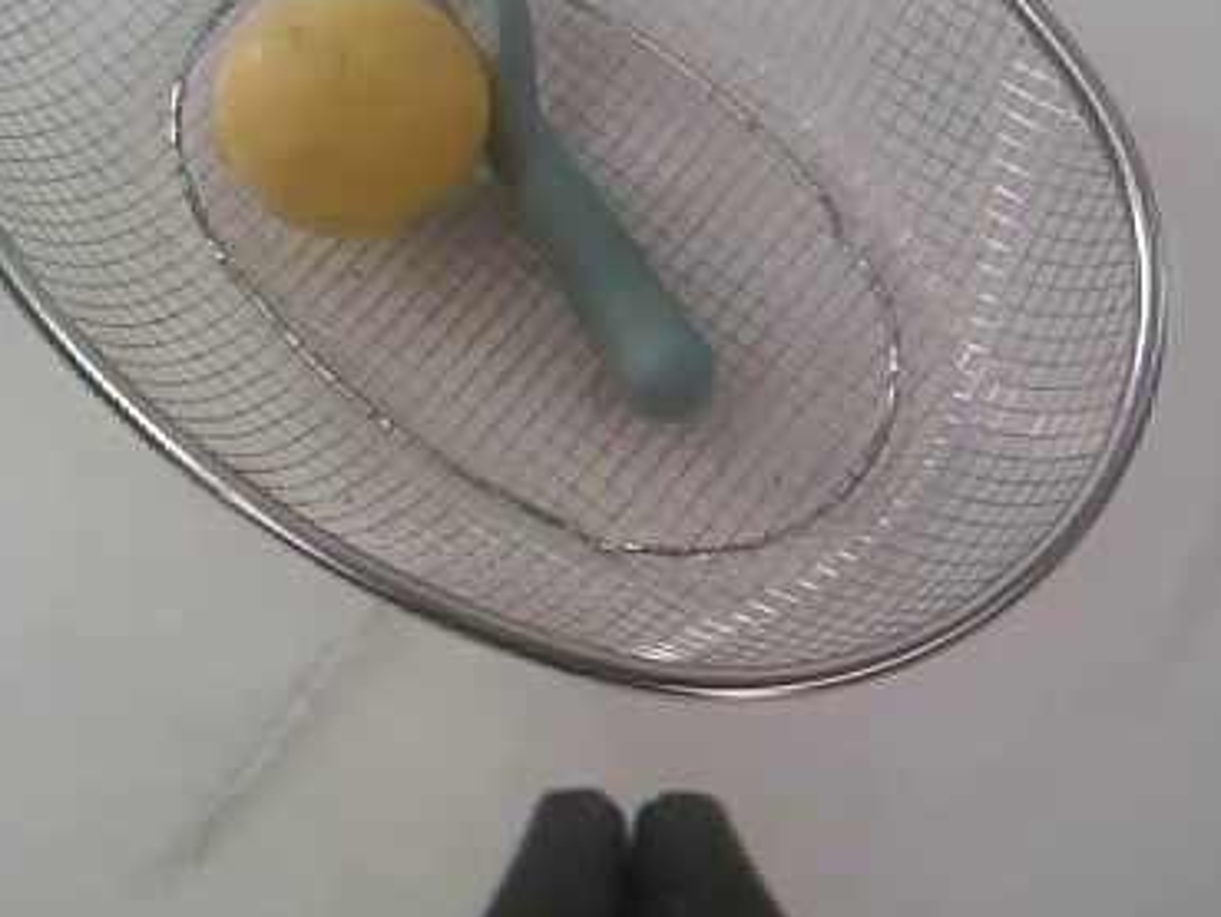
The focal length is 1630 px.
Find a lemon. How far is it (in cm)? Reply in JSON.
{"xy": [352, 91], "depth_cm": 34.7}
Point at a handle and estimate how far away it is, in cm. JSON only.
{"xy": [640, 326], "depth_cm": 40.3}
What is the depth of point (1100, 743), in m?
0.384
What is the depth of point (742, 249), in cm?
41.6
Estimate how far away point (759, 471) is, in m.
0.397
